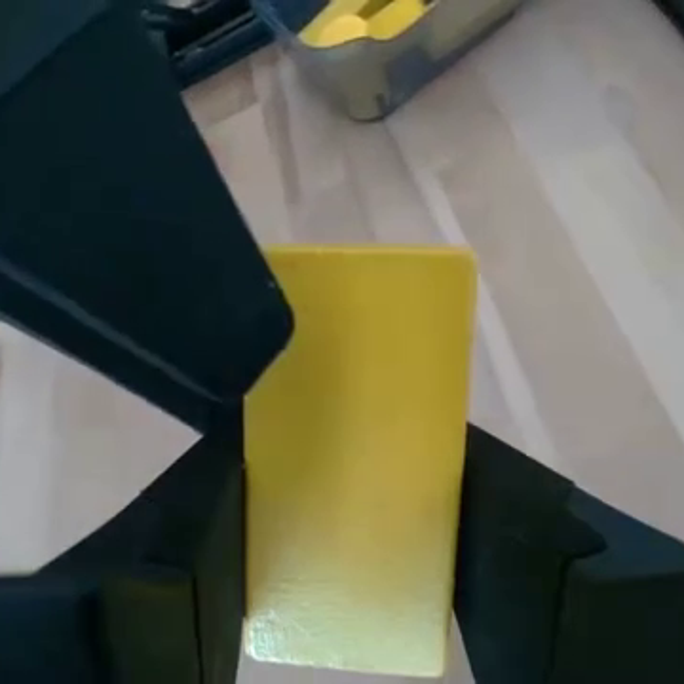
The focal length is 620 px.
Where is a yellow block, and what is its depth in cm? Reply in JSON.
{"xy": [356, 401], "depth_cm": 9.0}
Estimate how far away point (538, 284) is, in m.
0.315
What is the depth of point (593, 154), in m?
0.333
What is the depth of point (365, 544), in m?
0.092
